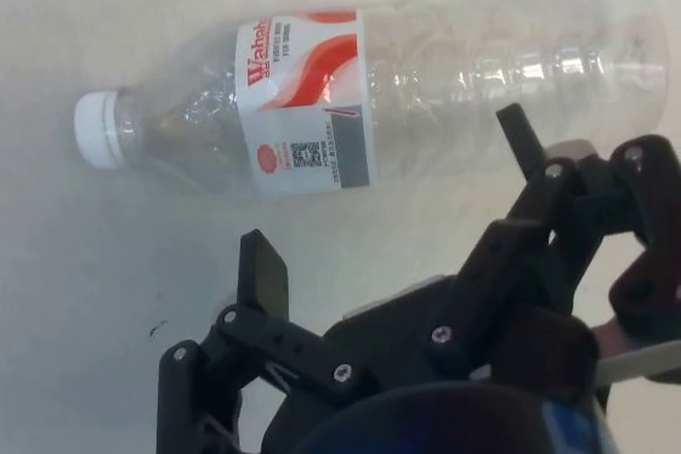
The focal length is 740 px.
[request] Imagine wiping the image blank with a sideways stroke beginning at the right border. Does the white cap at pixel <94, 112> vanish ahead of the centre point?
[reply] no
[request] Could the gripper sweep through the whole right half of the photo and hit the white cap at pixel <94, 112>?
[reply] no
